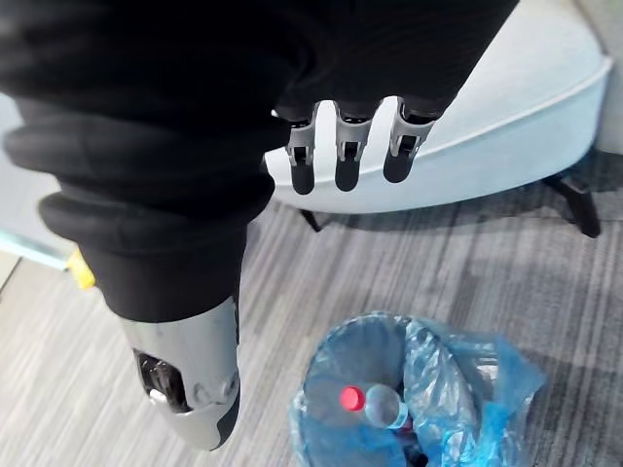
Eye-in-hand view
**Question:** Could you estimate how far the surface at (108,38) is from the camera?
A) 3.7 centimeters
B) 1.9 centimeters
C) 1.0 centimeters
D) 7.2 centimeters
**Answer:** A

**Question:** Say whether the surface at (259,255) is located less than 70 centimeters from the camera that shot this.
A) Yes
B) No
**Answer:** B

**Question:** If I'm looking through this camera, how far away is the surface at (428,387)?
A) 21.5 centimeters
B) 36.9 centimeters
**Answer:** B

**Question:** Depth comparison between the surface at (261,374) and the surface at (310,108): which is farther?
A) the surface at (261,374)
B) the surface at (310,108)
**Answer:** A

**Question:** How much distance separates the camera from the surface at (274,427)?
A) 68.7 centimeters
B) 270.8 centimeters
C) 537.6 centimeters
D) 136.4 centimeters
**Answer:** A

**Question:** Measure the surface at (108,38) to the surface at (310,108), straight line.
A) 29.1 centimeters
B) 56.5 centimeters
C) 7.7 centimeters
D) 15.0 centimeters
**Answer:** C

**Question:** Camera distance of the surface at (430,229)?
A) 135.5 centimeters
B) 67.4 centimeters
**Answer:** B

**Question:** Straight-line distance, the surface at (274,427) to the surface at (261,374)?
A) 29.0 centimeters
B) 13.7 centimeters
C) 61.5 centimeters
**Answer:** B

